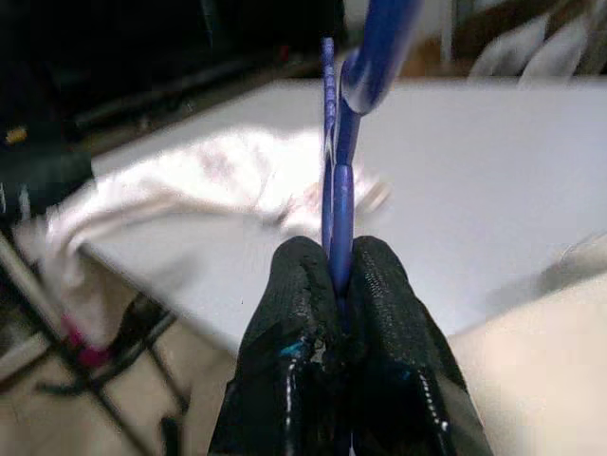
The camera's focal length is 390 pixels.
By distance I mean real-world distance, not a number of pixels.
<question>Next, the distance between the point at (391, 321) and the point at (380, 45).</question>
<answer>~4.6 centimeters</answer>
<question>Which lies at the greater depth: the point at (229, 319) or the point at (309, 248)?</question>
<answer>Probably the point at (229, 319).</answer>
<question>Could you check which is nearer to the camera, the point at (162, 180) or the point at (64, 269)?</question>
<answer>The point at (64, 269) is in front.</answer>
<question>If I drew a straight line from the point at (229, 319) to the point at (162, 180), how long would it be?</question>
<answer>Approximately 31.4 centimeters.</answer>
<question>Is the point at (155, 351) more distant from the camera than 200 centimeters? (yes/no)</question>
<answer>no</answer>
